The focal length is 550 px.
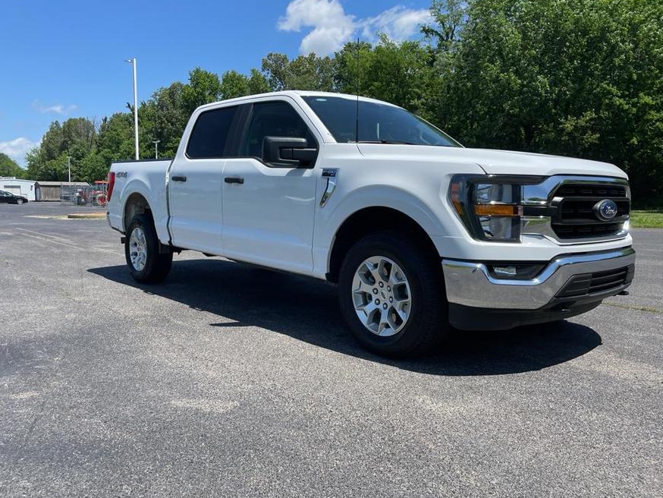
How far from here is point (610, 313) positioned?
545 cm

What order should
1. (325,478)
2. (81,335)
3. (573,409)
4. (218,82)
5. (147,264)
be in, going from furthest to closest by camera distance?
(218,82) → (147,264) → (81,335) → (573,409) → (325,478)

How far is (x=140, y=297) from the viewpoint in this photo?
6.23 m

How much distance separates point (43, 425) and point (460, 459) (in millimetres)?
2165

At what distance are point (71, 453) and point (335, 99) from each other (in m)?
3.71

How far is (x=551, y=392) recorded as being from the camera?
11.2 feet

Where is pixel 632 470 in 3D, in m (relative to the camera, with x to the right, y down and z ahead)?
(1.34, 0.99, 2.50)

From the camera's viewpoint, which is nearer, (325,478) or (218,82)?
(325,478)

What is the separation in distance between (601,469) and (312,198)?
2.83 metres

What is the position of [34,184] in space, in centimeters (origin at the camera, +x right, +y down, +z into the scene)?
(-3895, -851, 7234)

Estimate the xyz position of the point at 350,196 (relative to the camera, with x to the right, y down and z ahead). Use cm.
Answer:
(15, -40, 420)

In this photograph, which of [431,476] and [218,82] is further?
[218,82]

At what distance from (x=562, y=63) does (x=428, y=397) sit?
32.9 metres

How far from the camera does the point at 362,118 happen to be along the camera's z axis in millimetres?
4971

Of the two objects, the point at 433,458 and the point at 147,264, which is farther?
the point at 147,264

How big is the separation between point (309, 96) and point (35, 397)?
3.26 meters

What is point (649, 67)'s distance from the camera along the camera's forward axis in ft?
99.5

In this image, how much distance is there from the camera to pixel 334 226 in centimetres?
434

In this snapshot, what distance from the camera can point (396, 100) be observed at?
145 ft

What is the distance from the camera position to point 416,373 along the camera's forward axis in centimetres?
374

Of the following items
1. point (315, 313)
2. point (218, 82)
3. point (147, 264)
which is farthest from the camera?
point (218, 82)

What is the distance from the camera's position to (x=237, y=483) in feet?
7.84

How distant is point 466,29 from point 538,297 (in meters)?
36.4
